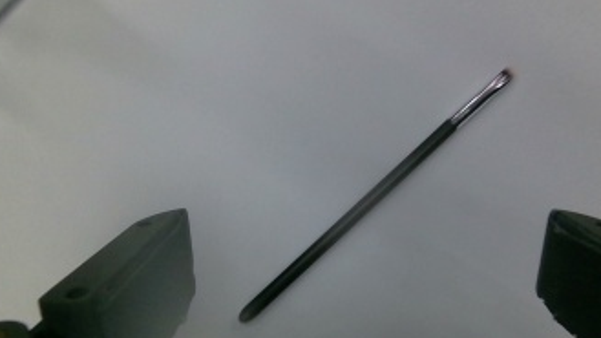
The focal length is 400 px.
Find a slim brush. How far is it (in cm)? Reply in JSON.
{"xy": [373, 196], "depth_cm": 16.0}
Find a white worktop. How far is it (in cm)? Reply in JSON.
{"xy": [218, 64], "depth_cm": 17.2}
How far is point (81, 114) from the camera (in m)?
0.17
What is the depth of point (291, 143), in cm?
16.6
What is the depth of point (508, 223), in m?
0.16
